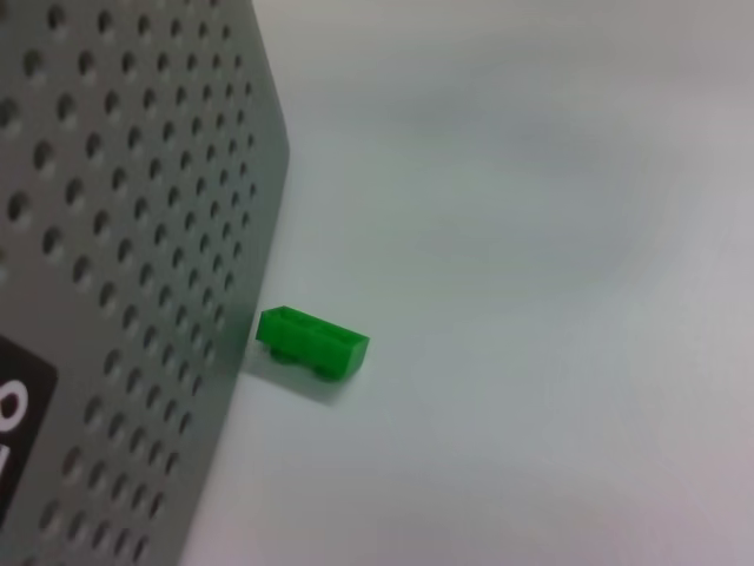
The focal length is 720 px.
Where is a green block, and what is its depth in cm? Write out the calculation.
Pixel: (299, 339)
Opposite edges: (259, 325), (360, 364)
Size in pixels = sqrt((360 - 259)^2 + (364 - 325)^2) = 108 px
Actual size: about 3.3 cm
Distance from the camera = focal length * actual size / size in pixels = 720 * 3.3 / 108 = 22.0 cm
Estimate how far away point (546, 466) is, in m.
0.205
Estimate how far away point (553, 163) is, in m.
0.253
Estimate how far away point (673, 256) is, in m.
0.231
